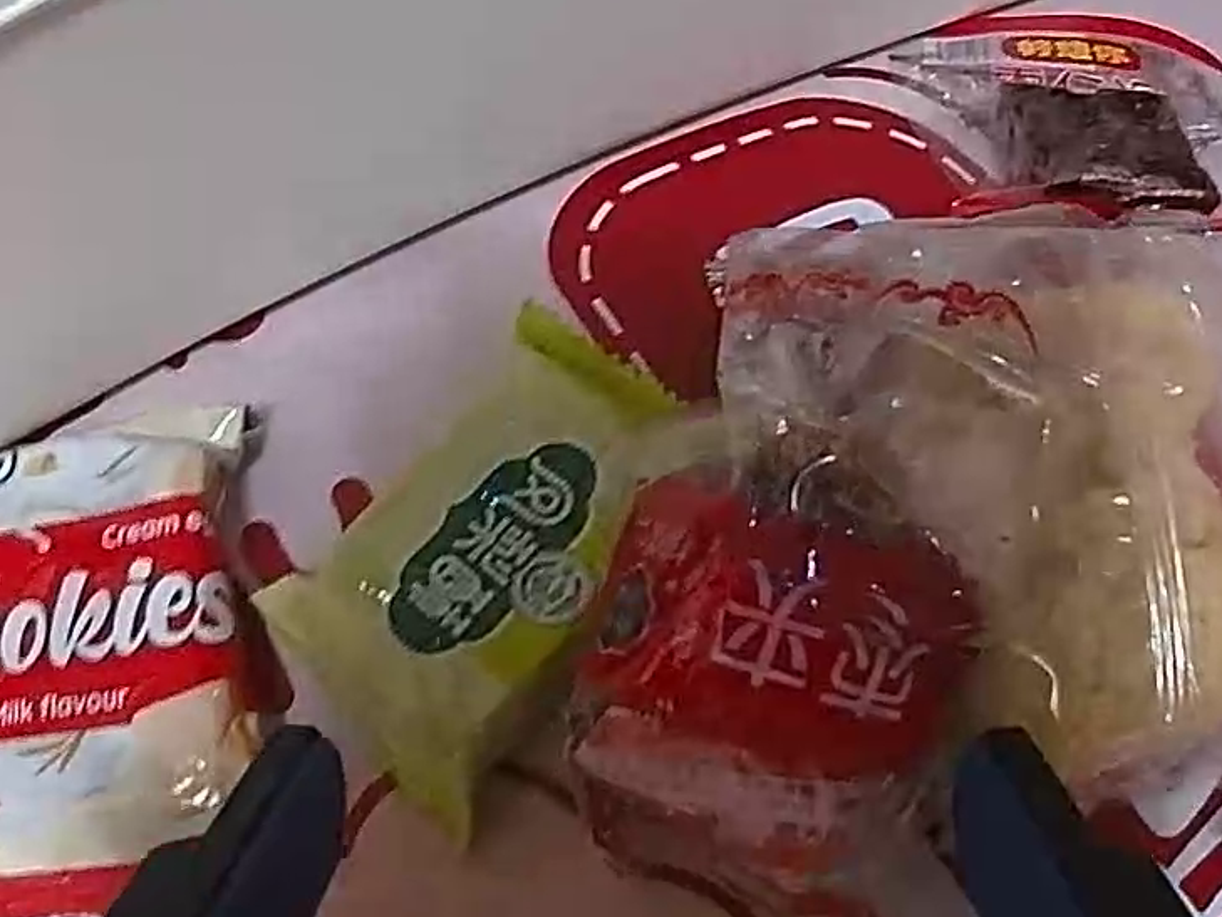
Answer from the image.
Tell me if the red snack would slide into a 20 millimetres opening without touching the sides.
nope
